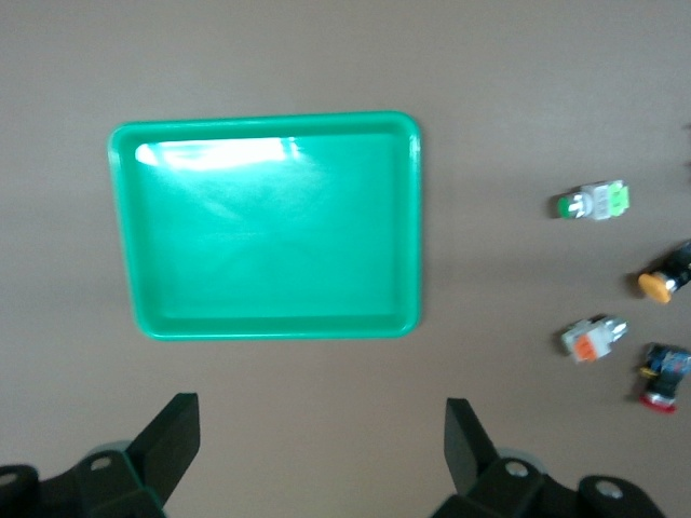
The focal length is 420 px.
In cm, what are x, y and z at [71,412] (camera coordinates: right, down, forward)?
(-37.1, 20.0, 55.4)

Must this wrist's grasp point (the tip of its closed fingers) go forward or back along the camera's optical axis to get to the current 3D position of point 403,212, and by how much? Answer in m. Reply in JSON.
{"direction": "forward", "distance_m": 0.304}

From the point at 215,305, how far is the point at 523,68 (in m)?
0.441

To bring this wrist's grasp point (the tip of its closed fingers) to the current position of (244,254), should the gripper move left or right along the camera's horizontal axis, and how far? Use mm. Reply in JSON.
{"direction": "left", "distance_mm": 113}

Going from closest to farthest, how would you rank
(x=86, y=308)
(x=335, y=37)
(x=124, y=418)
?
1. (x=335, y=37)
2. (x=86, y=308)
3. (x=124, y=418)

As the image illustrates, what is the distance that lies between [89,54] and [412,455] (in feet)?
2.023

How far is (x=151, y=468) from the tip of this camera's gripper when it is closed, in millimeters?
67

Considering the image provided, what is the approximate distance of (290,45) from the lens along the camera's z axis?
0.442 m

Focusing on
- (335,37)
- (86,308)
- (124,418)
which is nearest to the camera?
(335,37)

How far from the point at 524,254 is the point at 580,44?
0.749 feet

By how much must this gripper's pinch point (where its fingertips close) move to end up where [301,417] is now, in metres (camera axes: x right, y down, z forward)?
(-0.051, 0.139, 0.382)

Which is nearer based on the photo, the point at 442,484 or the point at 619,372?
the point at 619,372

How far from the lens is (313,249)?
0.492 m

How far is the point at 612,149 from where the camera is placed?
1.507 ft

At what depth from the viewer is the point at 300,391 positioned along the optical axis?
0.538m

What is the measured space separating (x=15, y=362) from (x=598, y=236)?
0.742m

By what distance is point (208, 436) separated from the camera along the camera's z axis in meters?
0.557

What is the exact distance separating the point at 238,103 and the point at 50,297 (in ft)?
1.108

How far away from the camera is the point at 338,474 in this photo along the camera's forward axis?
0.566 meters

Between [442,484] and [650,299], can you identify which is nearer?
[650,299]

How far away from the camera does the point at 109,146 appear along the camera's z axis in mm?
450

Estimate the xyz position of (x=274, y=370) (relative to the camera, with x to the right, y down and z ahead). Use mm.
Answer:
(-94, 136, 532)

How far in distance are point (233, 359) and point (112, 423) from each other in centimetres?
19.6

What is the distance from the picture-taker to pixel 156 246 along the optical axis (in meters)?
0.497

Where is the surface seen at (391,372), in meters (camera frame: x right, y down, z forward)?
(0.054, 0.138, 0.529)

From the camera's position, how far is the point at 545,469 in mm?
556

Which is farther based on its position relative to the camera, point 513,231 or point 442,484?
point 442,484
